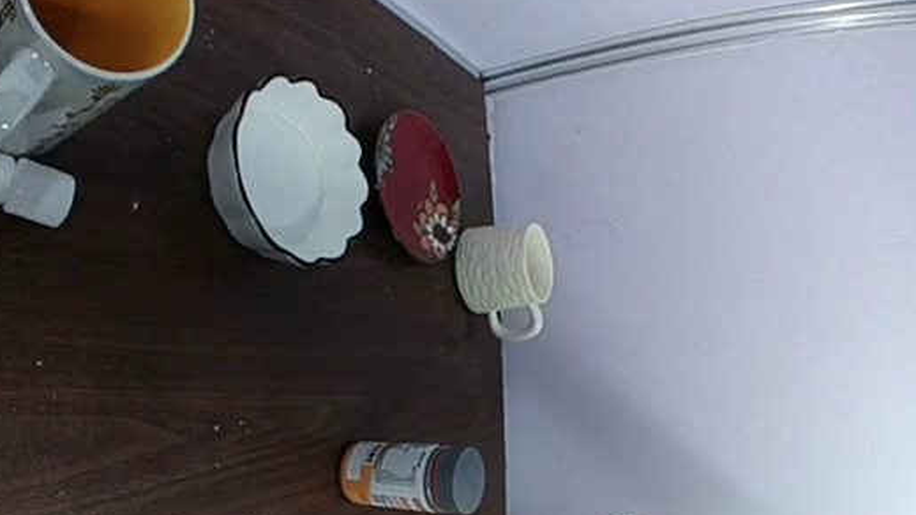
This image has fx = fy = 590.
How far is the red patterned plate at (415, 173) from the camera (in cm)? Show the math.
Physical size ≈ 15.7 cm
Opposite edges: (400, 111), (437, 262)
Apparent size = √((437 − 400)² + (262 − 111)²) = 155 px
Distance from the camera = focal length × physical size ÷ apparent size = 590 × 15.7 ÷ 155 = 59.8 cm
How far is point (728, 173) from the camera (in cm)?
65.5
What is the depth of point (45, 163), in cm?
28.1
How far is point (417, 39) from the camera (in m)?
0.637
